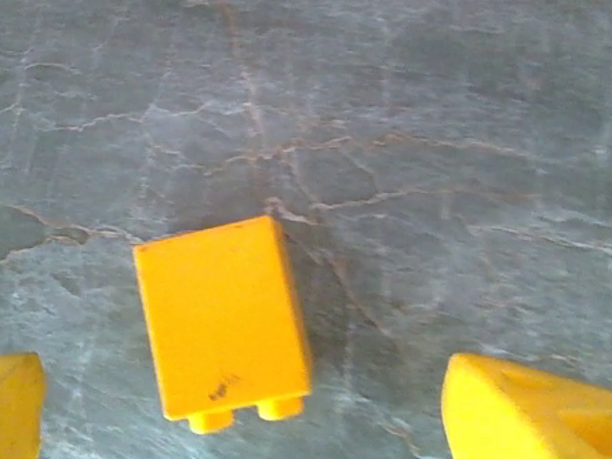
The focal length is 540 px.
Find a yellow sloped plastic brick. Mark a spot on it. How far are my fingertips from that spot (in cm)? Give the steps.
Where the fingertips would meet: pixel (244, 380), depth ≈ 9.3 cm
Yellow sloped plastic brick: pixel (223, 313), depth ≈ 11.6 cm
Forward = object depth - fingertip depth = 11.6 - 9.3 = 2.3 cm
Right of the fingertips ≈ -0.4 cm
Down from the fingertips ≈ -0.6 cm
Total distance = √(forward² + right² + down²) = √(2.3² + (-0.4)² + (-0.6)²) = 2.4 cm
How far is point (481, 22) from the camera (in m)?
0.148
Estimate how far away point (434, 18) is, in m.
0.150
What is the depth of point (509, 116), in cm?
14.3
